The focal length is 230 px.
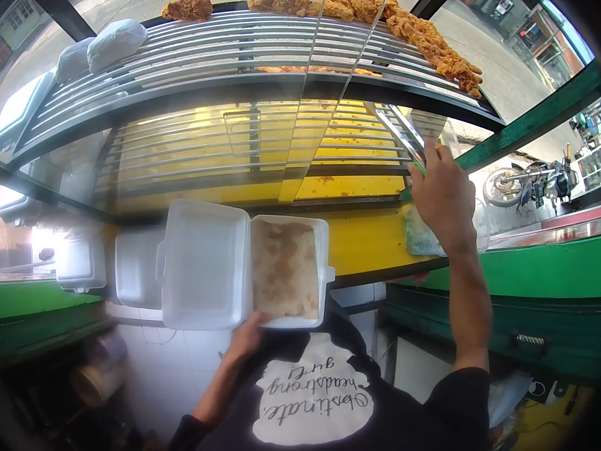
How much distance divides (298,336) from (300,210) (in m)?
0.241

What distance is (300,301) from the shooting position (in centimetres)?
38.9

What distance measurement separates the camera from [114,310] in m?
0.958

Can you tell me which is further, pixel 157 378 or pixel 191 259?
pixel 157 378

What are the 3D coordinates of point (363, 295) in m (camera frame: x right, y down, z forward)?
(0.384, 0.419, 1.319)

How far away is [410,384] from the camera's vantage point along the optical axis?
0.908 metres

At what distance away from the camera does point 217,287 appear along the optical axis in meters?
0.340

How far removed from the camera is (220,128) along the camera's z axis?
1.291 feet

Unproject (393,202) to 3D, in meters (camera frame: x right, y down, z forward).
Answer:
(0.222, -0.054, 0.517)

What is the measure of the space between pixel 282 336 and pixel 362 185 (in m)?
0.344

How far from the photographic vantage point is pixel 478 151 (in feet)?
0.815

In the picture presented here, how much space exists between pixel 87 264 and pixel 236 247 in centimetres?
35.5

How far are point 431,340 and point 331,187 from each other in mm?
886

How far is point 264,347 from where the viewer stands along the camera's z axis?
336 millimetres

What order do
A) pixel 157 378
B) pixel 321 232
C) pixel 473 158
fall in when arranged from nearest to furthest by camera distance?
pixel 473 158 < pixel 321 232 < pixel 157 378

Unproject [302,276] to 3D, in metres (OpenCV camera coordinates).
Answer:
(0.004, 0.089, 0.396)

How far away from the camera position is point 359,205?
0.493 meters

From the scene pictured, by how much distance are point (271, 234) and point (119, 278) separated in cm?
32.8

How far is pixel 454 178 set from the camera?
0.769ft

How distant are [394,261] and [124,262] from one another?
1.940 ft

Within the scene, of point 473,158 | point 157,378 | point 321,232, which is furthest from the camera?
point 157,378

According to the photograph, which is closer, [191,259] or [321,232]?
[191,259]
